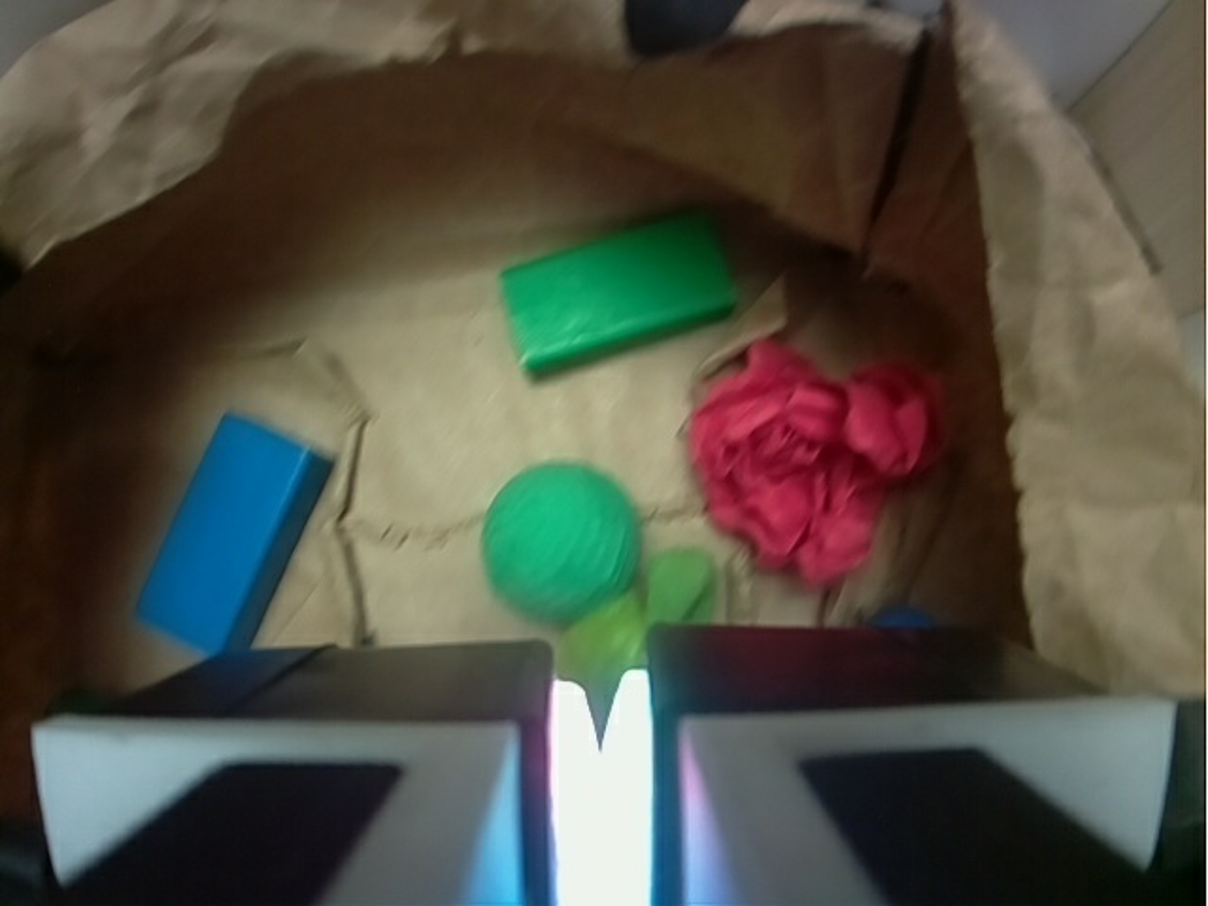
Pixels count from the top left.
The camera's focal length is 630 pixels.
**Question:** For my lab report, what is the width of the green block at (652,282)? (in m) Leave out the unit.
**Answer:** 0.031

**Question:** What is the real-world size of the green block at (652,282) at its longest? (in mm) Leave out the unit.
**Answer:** 61

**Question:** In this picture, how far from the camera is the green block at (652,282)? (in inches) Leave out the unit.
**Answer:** 6.8

